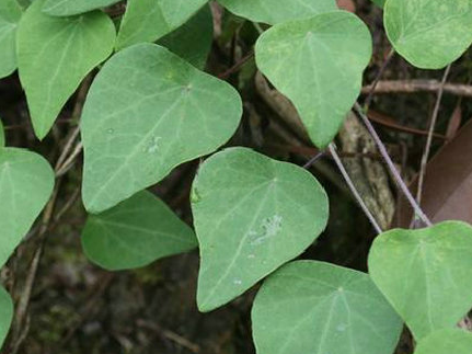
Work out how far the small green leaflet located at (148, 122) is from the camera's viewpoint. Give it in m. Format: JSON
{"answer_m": 0.391}

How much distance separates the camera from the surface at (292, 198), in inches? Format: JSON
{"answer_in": 15.2}

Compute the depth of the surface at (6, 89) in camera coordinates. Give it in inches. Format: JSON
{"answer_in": 22.2}

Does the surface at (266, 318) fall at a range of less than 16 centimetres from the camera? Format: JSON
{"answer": false}

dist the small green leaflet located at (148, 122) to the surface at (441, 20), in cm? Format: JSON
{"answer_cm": 8.3}

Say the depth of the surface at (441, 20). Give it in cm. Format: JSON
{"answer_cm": 39.5}

